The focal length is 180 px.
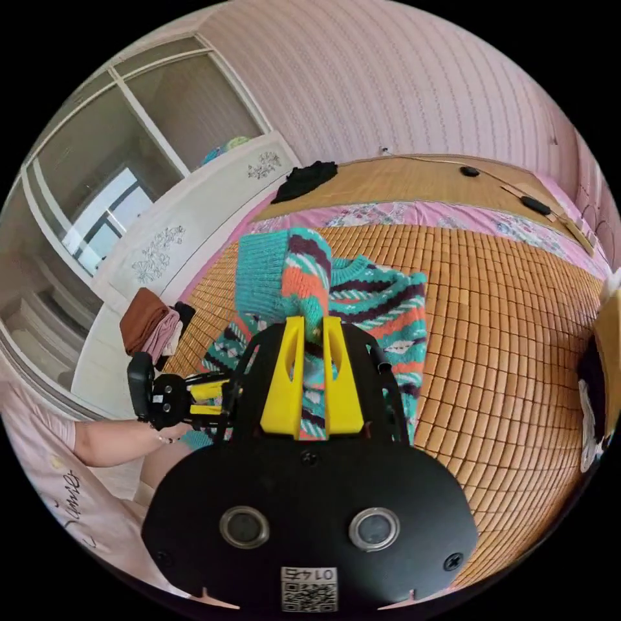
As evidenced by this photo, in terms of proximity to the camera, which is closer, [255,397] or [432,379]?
[255,397]

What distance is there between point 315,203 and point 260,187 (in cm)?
71.4

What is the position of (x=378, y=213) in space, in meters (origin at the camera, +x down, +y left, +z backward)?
(-0.401, -0.258, -0.611)

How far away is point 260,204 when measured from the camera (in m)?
1.27

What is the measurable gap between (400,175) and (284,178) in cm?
106.6

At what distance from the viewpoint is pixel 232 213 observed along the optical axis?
3.808ft

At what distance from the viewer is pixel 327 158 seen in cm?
129.7

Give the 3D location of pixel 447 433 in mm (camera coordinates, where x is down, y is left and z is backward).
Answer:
(189, -222, -210)

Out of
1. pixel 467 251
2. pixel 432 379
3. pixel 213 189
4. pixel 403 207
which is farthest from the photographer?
pixel 213 189

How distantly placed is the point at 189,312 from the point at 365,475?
3.072 ft

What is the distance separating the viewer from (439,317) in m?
0.32

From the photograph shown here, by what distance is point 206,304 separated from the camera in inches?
30.38

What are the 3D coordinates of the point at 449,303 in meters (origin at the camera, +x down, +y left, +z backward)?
(-0.030, -0.296, -0.327)

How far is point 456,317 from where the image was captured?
1.001ft

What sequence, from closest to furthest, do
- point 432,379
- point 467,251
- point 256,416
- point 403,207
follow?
point 256,416 → point 432,379 → point 467,251 → point 403,207

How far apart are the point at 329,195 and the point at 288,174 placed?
84.6 cm

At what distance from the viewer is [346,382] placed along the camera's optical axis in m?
0.07

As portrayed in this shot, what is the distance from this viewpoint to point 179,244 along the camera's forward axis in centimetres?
96.0

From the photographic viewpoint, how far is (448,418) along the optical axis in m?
0.22

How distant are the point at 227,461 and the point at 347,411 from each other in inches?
1.81

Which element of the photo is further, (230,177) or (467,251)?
(230,177)

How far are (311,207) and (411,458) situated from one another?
105.5 cm
